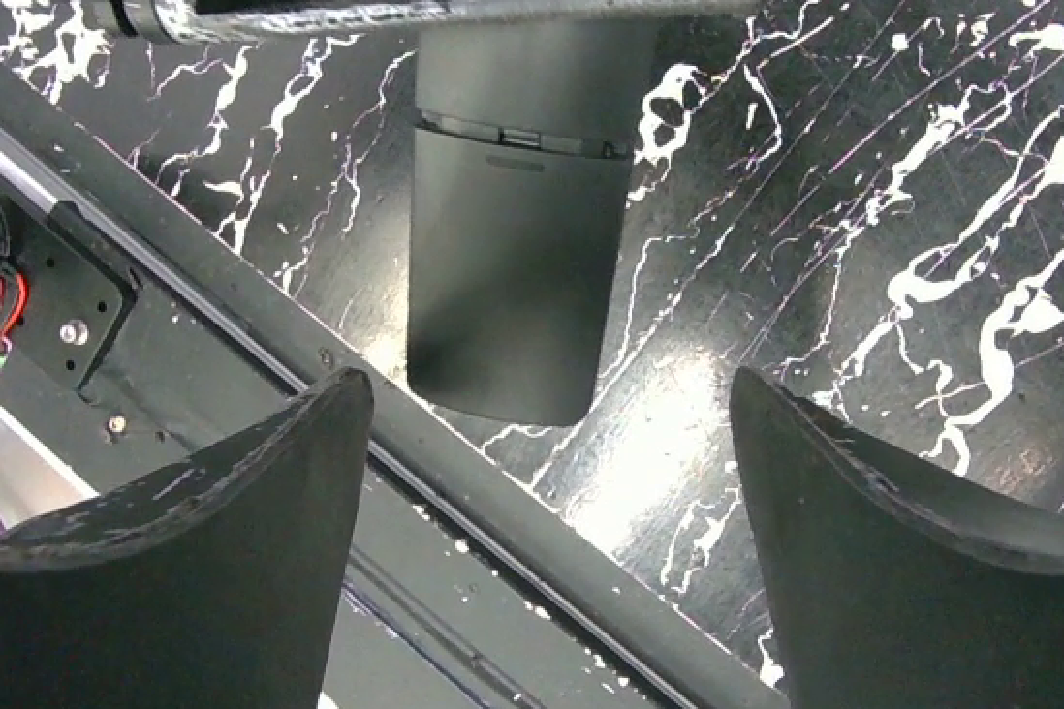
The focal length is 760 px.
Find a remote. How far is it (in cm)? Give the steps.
Position in the image: (516, 246)
Edges: (412, 217), (621, 224)
Apparent size = √((621 − 412)² + (224 − 217)²) = 209 px
True size ≈ 3.7 cm
Depth = focal length × true size / apparent size = 760 × 3.7 / 209 = 13.5 cm
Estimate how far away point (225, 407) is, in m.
0.397
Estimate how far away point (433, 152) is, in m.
0.128
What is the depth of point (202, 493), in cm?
8.6
